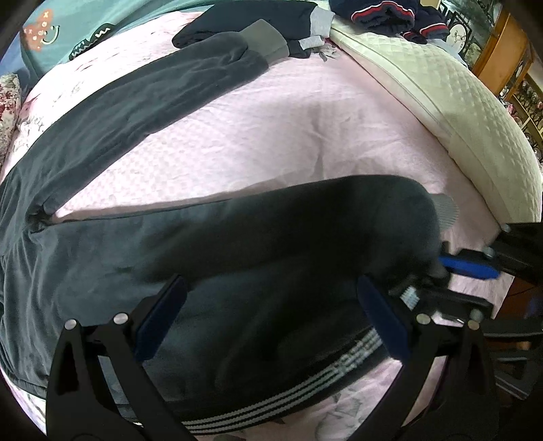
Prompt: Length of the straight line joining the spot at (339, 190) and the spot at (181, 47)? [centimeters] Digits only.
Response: 36

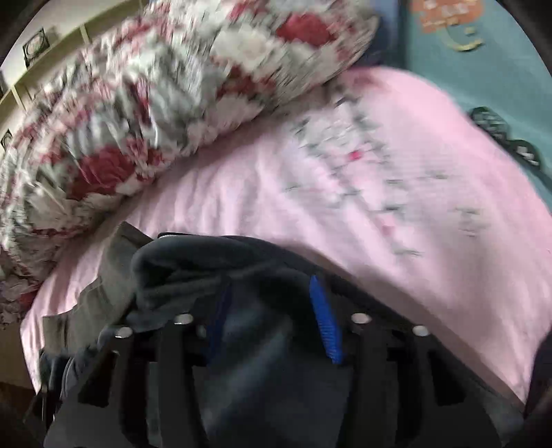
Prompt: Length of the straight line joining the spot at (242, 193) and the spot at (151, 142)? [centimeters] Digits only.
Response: 11

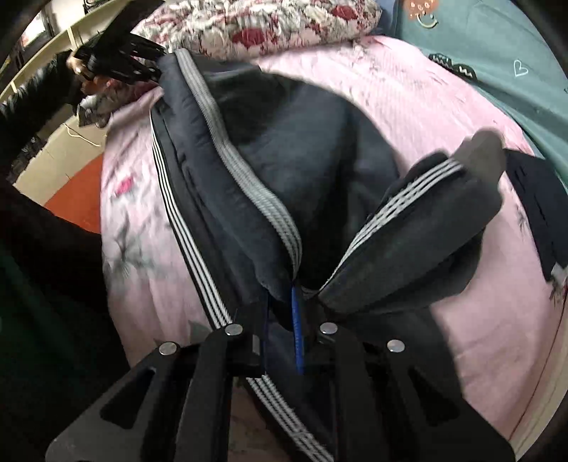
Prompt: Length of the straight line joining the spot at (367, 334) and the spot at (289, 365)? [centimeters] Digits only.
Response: 5

